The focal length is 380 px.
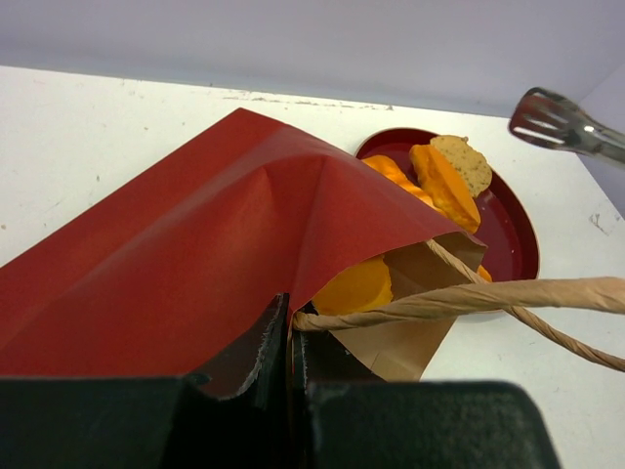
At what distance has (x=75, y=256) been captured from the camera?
0.30 meters

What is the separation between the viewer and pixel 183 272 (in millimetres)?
225

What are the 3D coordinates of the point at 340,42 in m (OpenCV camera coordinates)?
(0.032, -0.289, 0.561)

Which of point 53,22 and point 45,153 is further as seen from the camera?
point 53,22

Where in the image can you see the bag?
[195, 254]

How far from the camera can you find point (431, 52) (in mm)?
618

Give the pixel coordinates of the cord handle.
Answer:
[469,298]

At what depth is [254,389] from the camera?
64 mm

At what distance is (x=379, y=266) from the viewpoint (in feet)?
0.89

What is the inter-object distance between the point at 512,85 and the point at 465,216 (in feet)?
1.36

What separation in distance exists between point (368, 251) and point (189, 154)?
0.955ft

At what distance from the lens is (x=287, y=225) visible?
0.23m

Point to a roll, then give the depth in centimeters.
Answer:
(353, 286), 26.1 centimeters

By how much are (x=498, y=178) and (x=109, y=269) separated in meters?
0.56

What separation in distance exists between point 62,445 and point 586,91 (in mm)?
1038

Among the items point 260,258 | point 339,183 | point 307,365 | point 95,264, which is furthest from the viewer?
point 95,264

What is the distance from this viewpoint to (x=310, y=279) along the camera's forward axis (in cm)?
13.7

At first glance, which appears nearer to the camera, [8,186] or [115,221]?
[115,221]

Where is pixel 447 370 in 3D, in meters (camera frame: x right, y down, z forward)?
(0.143, 0.148, 0.420)

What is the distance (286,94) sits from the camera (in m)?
0.61
